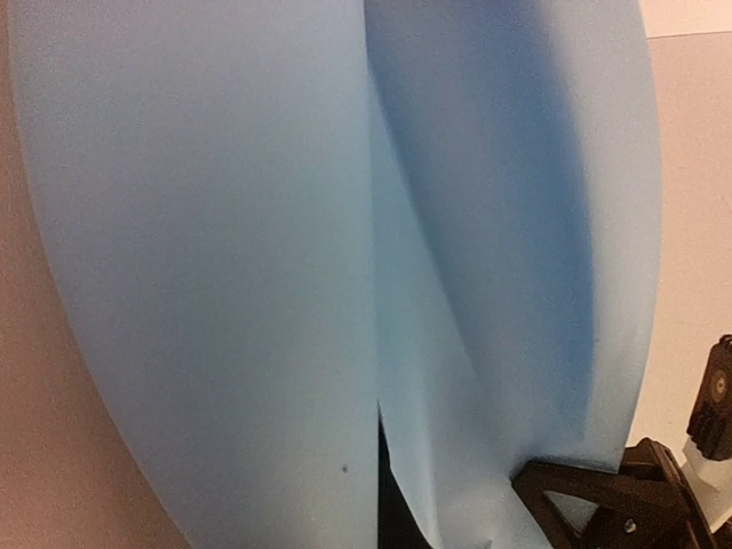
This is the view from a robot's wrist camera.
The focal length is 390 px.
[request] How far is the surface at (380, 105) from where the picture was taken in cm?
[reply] 10.4 cm
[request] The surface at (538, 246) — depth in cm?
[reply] 10.8 cm
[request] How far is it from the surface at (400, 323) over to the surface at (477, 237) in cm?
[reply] 3.3 cm
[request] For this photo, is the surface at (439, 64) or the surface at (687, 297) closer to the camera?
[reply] the surface at (439, 64)
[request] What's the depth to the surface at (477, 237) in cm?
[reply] 10.8 cm
